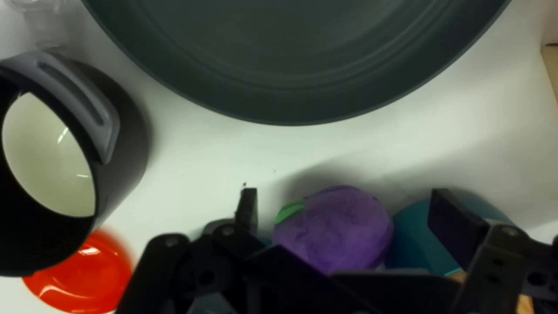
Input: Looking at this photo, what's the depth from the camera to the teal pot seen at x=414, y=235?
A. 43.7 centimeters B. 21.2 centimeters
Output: B. 21.2 centimeters
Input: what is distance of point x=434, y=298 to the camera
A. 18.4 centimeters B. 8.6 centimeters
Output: B. 8.6 centimeters
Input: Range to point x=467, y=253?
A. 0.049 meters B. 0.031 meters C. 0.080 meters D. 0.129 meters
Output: D. 0.129 meters
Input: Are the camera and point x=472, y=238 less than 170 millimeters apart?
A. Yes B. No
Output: A. Yes
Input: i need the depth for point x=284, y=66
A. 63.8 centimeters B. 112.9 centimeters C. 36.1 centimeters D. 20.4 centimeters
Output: D. 20.4 centimeters
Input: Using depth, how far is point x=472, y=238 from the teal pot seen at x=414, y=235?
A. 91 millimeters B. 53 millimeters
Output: A. 91 millimeters
